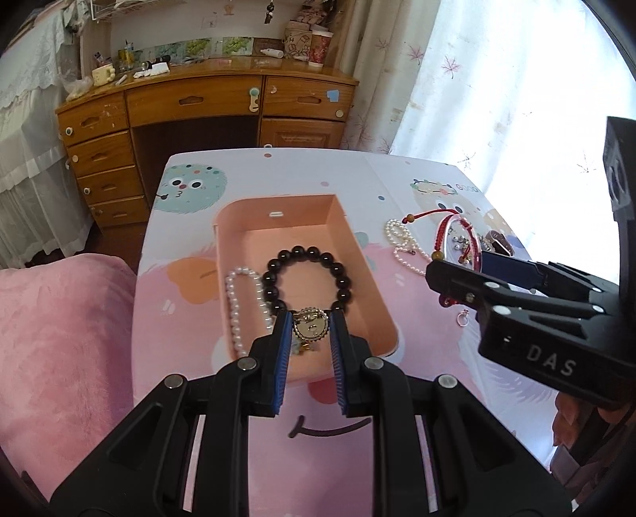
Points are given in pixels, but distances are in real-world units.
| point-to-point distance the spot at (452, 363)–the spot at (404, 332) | 7.1 centimeters |
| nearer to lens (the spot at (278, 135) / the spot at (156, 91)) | the spot at (156, 91) |
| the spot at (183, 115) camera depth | 67.4 centimeters |
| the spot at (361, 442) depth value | 15.5 centimeters |
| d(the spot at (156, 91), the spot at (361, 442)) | 98.4 centimeters |
